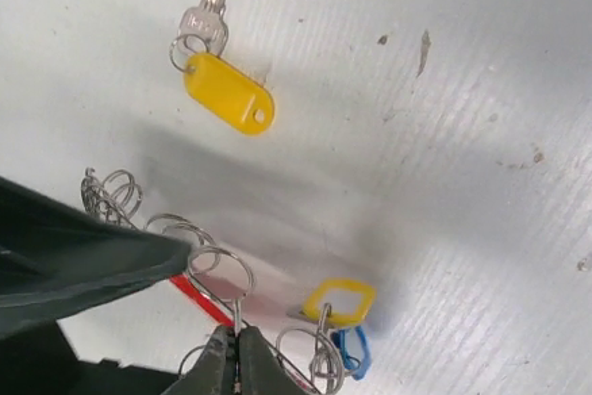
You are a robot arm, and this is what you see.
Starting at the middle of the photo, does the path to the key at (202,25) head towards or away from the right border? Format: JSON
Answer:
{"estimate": "away from"}
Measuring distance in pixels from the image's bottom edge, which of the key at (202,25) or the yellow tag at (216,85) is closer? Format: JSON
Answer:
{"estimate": "the yellow tag"}
